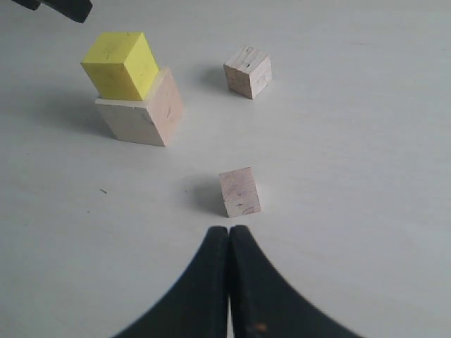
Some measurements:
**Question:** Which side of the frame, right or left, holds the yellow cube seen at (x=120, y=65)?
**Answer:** Left.

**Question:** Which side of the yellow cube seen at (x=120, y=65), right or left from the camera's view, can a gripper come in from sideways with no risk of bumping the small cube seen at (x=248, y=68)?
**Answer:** Left.

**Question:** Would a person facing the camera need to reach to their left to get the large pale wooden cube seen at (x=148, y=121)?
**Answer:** No.

